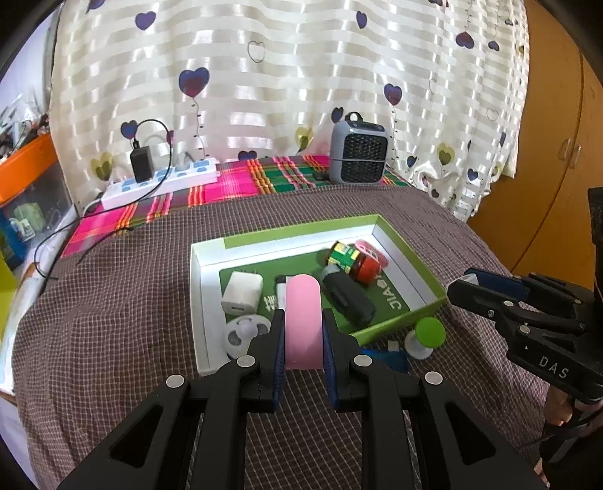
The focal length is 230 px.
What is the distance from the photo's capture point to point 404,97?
0.483 meters

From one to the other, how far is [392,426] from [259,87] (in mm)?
539

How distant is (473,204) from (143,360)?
1.100 m

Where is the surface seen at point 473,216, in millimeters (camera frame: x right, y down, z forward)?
(789, -181, 831)

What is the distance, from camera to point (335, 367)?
0.077 meters

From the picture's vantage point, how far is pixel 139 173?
352mm

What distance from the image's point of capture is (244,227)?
317 mm

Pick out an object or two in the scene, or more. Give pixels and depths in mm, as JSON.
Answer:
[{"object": "black oblong block", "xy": [349, 299], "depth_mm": 207}, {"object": "green-capped white container", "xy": [424, 337], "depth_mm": 178}, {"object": "worktop", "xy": [112, 339], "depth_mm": 170}, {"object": "red-capped bottle", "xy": [352, 259], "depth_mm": 238}, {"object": "round white disc", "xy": [245, 333], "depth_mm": 176}, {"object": "shallow green box", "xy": [421, 278], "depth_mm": 239}]

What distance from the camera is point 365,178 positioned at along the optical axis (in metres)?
0.419

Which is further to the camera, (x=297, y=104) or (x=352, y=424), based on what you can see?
(x=297, y=104)

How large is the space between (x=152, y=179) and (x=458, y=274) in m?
0.562

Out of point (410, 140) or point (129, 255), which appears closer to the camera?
point (129, 255)

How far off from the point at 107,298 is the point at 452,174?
0.935 metres

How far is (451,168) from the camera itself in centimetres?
62.5

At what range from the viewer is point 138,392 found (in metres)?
0.138

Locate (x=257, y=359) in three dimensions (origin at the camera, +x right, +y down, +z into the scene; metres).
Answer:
(-0.016, 0.039, 0.081)

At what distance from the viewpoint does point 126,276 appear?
231mm

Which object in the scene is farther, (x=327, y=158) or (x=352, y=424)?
(x=327, y=158)
